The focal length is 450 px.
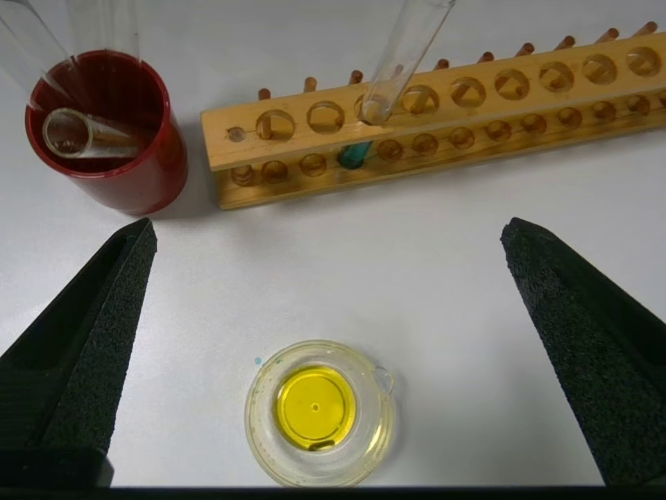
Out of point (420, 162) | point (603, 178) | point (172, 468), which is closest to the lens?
point (172, 468)

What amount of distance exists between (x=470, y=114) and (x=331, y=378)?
19.3cm

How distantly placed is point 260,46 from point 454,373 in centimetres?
29.7

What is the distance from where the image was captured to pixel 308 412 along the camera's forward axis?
12.04 inches

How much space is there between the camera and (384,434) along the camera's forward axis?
0.309 meters

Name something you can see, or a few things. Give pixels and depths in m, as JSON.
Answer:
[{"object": "container", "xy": [319, 412], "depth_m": 0.307}, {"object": "wooden rack", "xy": [465, 118], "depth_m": 0.273}, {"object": "red cup", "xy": [143, 176], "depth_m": 0.258}]

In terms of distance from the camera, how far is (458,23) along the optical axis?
39.0 cm

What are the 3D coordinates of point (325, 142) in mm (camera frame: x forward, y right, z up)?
(258, -5, 62)

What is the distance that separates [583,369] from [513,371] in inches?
10.13

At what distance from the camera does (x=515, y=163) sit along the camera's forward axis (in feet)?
1.205

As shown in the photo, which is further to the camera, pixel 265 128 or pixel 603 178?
pixel 603 178

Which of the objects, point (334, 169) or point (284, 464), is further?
point (334, 169)

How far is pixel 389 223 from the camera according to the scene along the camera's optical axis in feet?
1.131

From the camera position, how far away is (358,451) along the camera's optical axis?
305mm

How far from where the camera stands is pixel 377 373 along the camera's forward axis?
0.317 metres

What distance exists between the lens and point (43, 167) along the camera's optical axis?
1.060ft

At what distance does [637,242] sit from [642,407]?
1.123 feet

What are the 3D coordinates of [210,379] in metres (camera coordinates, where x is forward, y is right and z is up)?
(0.305, -0.085, -0.090)
